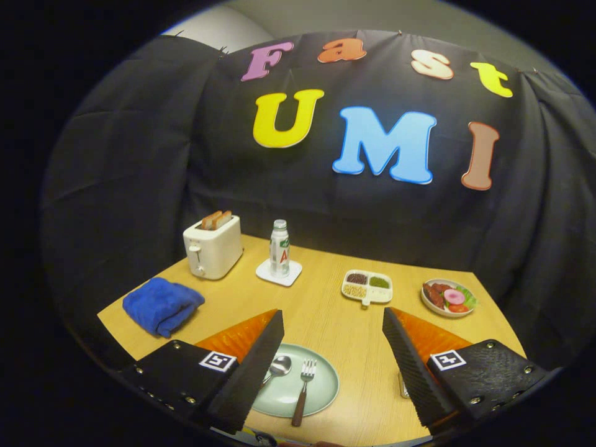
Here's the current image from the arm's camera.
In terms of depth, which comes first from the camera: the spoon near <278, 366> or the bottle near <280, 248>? That would be the spoon.
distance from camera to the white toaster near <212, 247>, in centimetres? 55.7 cm from the camera.
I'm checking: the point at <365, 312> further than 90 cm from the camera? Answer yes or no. no
